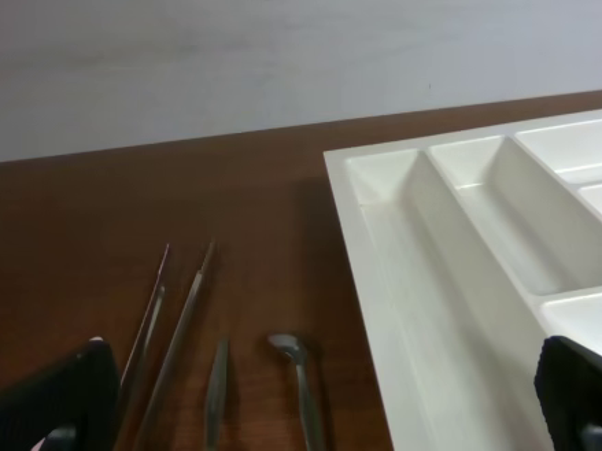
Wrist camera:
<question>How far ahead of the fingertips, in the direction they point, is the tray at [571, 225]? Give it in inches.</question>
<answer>8.7 inches</answer>
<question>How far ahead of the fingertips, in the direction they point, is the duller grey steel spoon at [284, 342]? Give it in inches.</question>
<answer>6.3 inches</answer>
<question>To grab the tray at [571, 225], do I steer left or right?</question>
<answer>Right</answer>
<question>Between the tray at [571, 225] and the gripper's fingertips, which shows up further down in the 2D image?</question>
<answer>The gripper's fingertips</answer>
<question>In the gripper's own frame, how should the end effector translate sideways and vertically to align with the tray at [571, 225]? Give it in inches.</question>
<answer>Right: 7.1 inches, down: 3.4 inches</answer>
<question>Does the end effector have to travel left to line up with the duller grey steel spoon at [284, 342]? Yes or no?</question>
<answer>Yes</answer>
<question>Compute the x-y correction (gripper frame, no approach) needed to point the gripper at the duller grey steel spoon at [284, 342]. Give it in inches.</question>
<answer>Left: 1.2 inches, down: 5.7 inches</answer>
